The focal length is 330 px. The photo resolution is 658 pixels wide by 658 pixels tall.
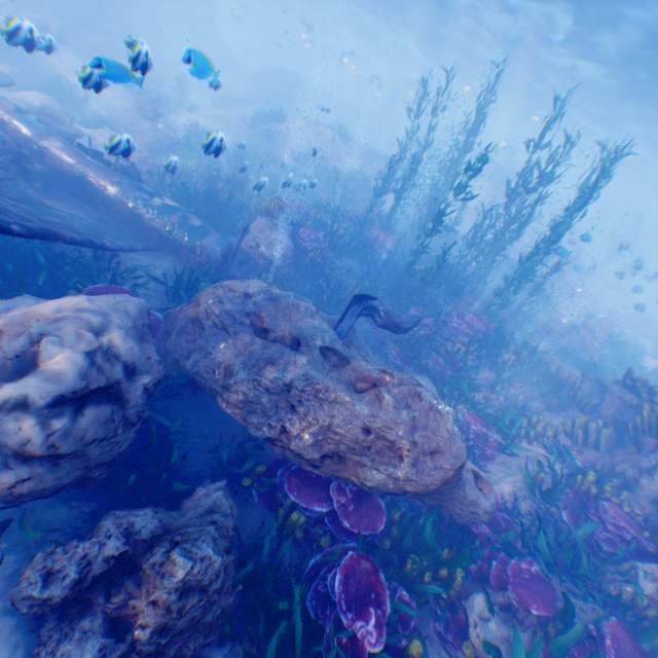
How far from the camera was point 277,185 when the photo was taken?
18.3 m

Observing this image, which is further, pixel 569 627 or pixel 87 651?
pixel 569 627

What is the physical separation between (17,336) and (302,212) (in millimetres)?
12420

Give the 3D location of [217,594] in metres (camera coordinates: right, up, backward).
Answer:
(-1.22, -2.91, -3.60)

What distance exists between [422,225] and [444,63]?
108ft

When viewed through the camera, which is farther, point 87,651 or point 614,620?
point 614,620

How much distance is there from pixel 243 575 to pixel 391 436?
270cm

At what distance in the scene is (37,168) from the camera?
8.53 m

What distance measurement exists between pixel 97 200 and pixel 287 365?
8.02 meters

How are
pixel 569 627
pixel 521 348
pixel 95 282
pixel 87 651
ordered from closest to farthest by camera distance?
pixel 87 651 → pixel 569 627 → pixel 95 282 → pixel 521 348

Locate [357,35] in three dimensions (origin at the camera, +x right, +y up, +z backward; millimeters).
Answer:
(3666, 38057, -42656)

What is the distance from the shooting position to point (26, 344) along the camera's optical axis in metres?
4.05

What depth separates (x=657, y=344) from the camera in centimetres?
2373

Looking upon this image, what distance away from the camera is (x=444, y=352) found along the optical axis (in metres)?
10.7

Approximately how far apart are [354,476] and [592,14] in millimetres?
22803

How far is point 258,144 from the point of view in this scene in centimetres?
2208

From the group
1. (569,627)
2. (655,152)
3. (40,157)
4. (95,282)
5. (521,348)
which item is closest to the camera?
(569,627)

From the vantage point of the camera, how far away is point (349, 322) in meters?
7.97

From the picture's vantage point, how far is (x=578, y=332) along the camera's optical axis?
1742 centimetres

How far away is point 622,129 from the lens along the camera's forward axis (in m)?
28.8

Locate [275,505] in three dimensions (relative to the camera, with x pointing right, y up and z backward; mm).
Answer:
(-951, -3107, -5797)

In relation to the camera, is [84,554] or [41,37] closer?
[84,554]

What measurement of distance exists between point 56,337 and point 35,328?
43 cm
